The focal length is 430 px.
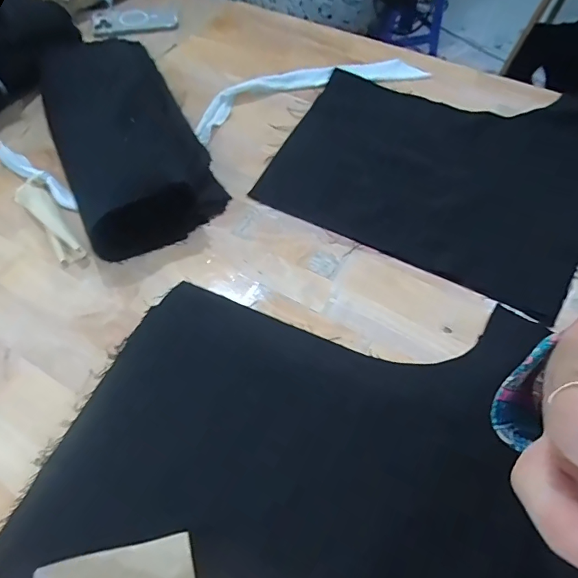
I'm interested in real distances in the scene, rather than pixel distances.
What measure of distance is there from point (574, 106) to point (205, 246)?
23.02 inches

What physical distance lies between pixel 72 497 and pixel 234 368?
0.566 feet

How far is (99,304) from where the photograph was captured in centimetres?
48.9

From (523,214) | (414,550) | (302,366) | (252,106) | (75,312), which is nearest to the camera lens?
(414,550)

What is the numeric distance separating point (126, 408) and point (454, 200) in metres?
0.46

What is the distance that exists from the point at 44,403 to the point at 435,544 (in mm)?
376

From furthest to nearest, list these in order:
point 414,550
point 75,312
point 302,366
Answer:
point 75,312 > point 302,366 > point 414,550

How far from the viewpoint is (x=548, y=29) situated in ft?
4.73

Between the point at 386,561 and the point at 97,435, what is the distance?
271 mm

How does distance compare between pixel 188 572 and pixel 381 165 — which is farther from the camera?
pixel 381 165

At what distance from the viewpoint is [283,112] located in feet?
2.23

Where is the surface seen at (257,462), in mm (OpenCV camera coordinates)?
(-28, 156, 388)

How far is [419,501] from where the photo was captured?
0.37 meters

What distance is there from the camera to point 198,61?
77.5 cm

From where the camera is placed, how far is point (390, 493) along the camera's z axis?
14.74 inches

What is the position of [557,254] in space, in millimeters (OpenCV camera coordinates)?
(336, -43, 540)

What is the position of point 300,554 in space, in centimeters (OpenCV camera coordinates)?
(0.9, 21.9, 35.7)

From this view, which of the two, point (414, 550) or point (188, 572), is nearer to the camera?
point (188, 572)

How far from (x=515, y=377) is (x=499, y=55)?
88.44 inches

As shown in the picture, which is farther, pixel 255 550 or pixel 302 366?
pixel 302 366

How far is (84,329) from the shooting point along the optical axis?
1.548ft

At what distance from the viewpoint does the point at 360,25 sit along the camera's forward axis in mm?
1053

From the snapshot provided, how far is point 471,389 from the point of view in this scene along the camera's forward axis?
42.1cm
